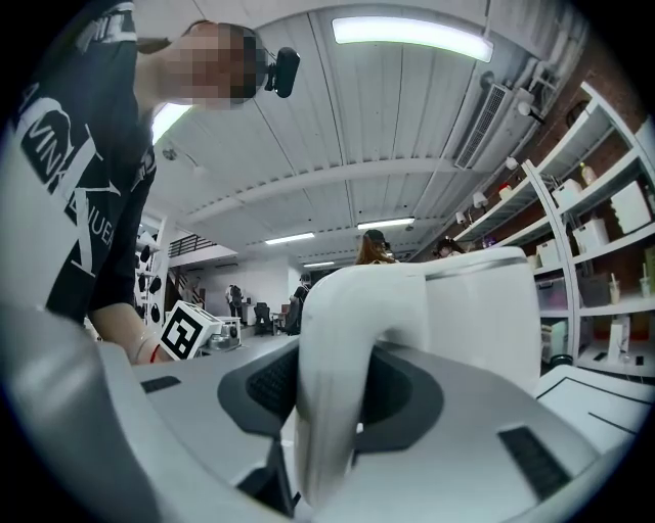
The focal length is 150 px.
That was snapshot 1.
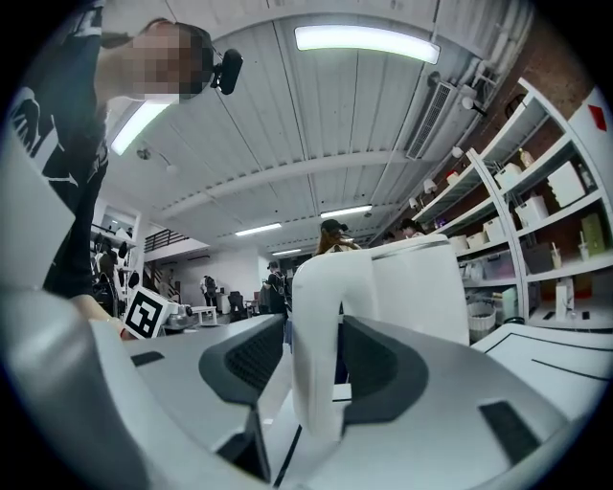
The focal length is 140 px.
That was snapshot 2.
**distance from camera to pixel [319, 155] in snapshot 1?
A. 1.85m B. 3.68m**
A

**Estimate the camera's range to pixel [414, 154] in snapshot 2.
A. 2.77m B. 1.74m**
B

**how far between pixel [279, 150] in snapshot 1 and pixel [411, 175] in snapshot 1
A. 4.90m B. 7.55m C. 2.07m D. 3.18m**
C

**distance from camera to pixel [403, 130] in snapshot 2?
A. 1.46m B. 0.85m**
A

